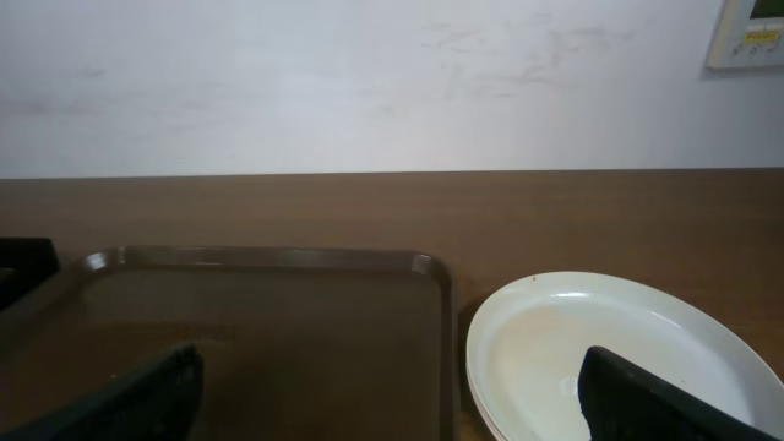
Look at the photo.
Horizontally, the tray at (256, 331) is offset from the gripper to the left.
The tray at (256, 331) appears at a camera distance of 34.1 cm.
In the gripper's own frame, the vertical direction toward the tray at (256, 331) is down.
